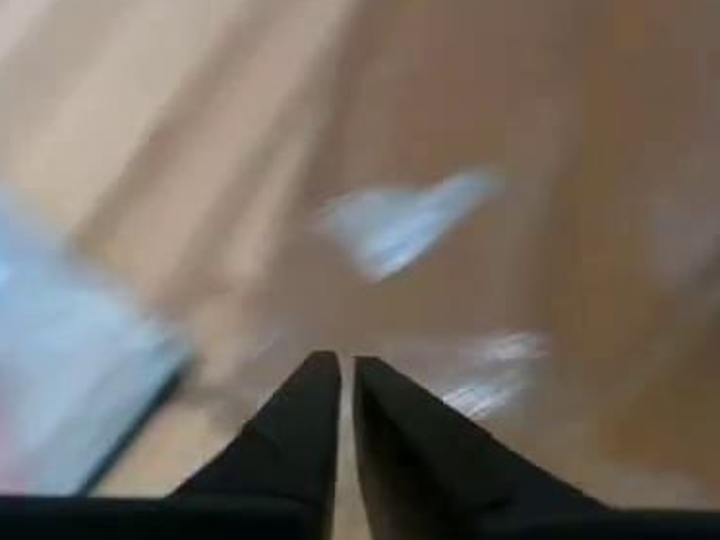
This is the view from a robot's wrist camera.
pixel (113, 113) depth from viewpoint = 11.2 inches
pixel (200, 324) depth estimate = 10.3 inches
pixel (333, 310) distance to camera = 10.6 inches
depth at pixel (103, 283) = 10.2 inches
